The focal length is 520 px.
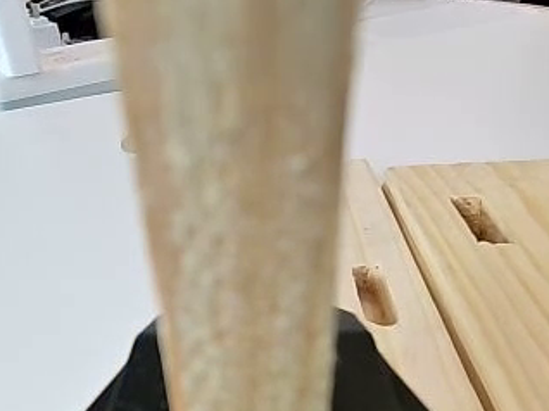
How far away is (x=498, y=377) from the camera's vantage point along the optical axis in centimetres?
12.4

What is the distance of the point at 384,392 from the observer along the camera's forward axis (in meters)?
0.07

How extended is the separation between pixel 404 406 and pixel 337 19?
0.158 ft

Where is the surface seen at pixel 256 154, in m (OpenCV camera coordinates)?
(-0.001, -0.004, 0.041)

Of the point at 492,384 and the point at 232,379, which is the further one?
the point at 492,384

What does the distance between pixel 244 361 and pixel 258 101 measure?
2.4 centimetres

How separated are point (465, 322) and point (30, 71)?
40.9 cm

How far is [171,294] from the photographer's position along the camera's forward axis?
0.147 ft

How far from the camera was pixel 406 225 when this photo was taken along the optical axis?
19.3cm

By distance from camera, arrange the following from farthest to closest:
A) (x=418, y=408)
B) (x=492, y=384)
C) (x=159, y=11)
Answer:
1. (x=492, y=384)
2. (x=418, y=408)
3. (x=159, y=11)

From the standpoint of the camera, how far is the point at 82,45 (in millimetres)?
502

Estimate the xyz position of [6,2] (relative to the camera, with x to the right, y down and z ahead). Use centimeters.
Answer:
(-20.4, -15.2, 41.3)

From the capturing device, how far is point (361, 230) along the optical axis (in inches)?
7.52

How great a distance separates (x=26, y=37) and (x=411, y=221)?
14.49 inches

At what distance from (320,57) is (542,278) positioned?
150mm

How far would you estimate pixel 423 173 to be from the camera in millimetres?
224

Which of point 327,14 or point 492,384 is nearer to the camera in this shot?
point 327,14

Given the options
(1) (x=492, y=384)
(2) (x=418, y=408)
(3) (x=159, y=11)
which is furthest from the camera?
(1) (x=492, y=384)

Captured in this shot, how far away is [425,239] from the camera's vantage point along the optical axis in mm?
183

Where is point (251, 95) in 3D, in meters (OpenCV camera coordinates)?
(-0.002, -0.008, 0.039)

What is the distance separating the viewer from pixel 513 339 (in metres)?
0.14

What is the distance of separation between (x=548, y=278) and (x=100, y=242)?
18.0cm
